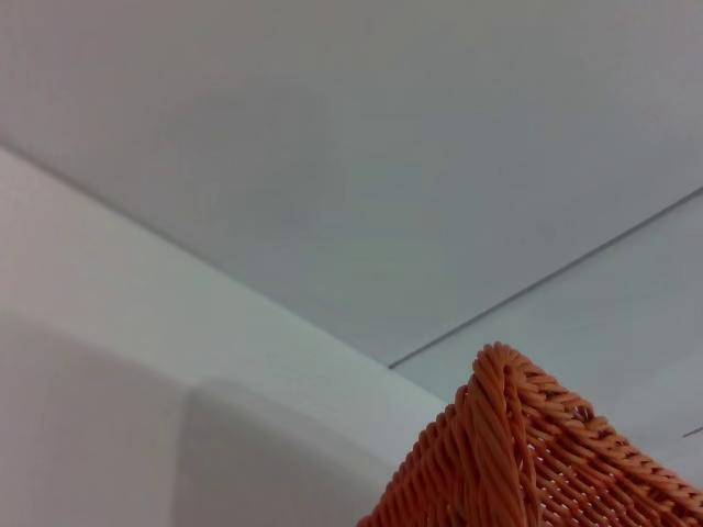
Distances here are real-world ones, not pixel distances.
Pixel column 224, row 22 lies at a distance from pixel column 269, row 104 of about 43 mm.
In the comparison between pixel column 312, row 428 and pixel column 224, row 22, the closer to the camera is pixel column 224, row 22.
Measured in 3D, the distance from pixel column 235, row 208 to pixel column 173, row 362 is 87 mm.
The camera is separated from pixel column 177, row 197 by 327 mm.
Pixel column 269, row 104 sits 297 mm from the camera.
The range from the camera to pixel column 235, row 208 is 340 mm.
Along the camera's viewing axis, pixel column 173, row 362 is 296 mm out.
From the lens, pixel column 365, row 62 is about 290 mm away.
